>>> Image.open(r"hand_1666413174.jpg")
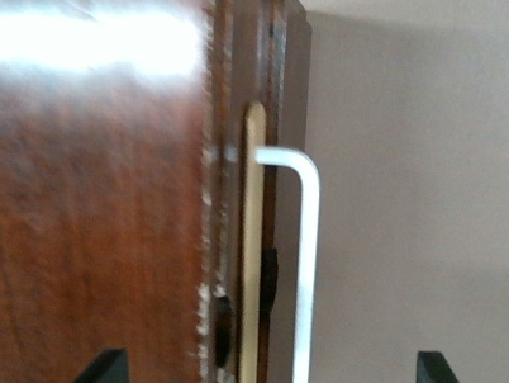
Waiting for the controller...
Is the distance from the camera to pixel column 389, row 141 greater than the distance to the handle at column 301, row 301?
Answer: Yes.
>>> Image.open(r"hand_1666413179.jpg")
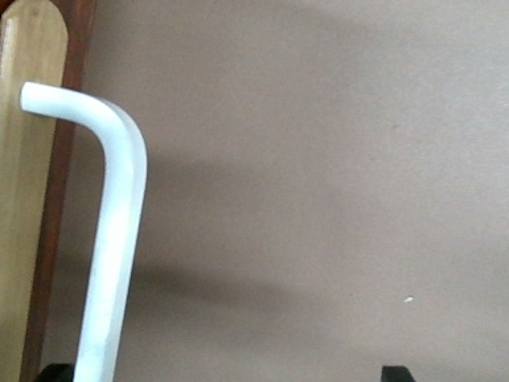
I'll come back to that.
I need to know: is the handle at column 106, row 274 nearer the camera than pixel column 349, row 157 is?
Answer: Yes.
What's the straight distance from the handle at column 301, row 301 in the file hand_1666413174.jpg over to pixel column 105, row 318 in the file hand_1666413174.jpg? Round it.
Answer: 9 centimeters.
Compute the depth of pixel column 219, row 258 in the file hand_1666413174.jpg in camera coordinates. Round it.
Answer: 21 centimeters.
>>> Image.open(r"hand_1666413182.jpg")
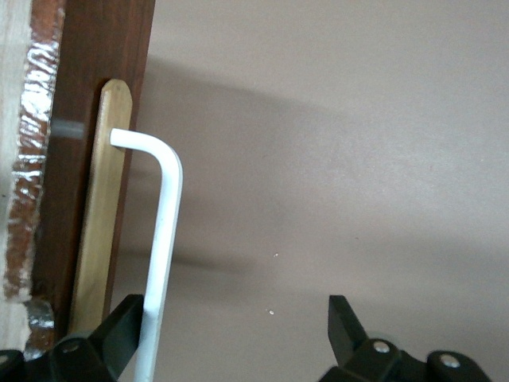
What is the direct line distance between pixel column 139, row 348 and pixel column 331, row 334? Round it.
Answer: 9 centimeters.
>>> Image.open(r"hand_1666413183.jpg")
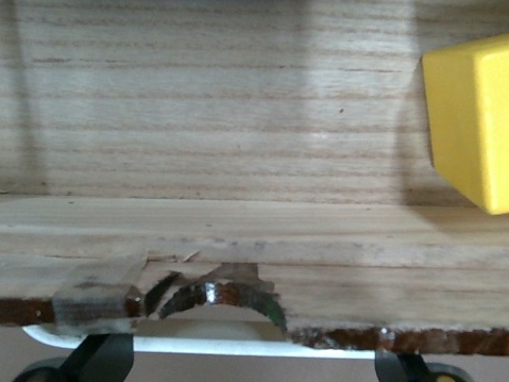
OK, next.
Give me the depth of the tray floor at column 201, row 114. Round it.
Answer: 16 centimeters.
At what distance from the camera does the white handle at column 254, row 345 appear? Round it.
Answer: 16 centimeters.
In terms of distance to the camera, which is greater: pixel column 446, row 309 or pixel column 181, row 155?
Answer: Pixel column 181, row 155.
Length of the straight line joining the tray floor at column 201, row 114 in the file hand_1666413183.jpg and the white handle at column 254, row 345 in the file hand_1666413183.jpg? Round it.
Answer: 9 centimeters.
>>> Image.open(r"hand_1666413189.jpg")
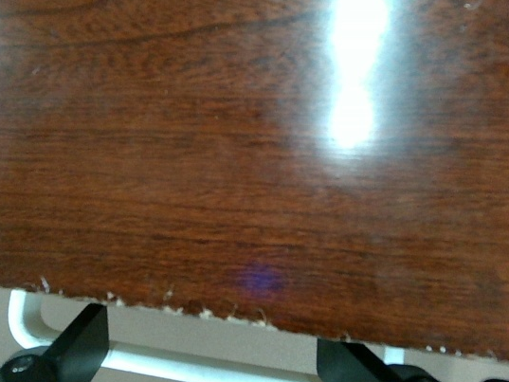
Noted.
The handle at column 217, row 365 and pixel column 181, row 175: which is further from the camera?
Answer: The handle at column 217, row 365.
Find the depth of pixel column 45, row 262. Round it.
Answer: 11 centimeters.
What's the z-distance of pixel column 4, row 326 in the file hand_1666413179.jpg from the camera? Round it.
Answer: 14 centimeters.
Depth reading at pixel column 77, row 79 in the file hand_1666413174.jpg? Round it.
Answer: 19 centimeters.
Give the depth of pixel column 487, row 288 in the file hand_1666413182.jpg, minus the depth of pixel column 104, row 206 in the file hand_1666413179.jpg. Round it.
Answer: 16 centimeters.
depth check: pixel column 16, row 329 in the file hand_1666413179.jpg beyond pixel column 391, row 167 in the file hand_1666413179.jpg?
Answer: No.
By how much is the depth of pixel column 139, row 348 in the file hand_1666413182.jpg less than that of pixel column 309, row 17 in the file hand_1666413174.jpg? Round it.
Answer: 23 centimeters.
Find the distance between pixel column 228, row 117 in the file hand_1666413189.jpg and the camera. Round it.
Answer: 11 centimeters.
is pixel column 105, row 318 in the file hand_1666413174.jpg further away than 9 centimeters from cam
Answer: Yes.
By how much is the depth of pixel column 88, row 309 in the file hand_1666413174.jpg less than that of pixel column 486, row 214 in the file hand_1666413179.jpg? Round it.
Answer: 5 centimeters.
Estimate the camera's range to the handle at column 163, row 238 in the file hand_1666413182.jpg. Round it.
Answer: 13 centimeters.
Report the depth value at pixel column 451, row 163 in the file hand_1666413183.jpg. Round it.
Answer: 14 centimeters.
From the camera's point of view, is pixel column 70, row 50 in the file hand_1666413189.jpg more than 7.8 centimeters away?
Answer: Yes.
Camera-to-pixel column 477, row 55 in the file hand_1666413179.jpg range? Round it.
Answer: 25 centimeters.
